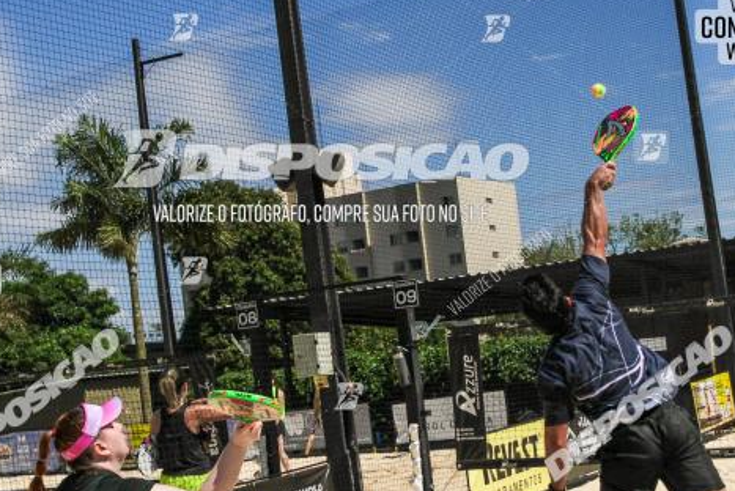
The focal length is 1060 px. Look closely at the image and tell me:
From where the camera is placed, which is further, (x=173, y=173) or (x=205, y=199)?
(x=205, y=199)

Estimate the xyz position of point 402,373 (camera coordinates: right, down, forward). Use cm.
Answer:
(28, 103, 864)

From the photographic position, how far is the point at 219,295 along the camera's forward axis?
3783 centimetres

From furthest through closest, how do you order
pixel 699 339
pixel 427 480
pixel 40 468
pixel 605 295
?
1. pixel 699 339
2. pixel 427 480
3. pixel 605 295
4. pixel 40 468

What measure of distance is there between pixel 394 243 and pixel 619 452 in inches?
2164

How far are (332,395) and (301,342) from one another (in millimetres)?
531

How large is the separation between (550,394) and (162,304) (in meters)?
10.4

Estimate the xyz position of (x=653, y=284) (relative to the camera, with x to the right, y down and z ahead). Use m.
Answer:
(6.31, 0.84, 23.58)

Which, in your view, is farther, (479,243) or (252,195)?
(252,195)

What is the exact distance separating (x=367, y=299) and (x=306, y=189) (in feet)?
38.0

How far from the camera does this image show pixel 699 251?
62.2 ft

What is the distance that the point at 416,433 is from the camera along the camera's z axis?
8463 mm

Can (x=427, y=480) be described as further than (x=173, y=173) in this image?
No

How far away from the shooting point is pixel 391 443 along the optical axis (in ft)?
78.2

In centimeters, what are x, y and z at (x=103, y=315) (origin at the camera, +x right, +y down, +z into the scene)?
(-1054, 278, 4207)

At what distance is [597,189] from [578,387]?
1.04m

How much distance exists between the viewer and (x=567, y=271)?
19168 millimetres

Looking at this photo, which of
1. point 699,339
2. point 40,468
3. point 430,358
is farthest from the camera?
point 430,358

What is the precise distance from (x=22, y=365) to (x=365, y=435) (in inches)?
666

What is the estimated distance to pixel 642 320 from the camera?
19.7 meters

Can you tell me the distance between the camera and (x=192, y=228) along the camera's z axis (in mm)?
28169

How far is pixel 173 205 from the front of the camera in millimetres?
21810

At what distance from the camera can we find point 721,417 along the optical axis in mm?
15662
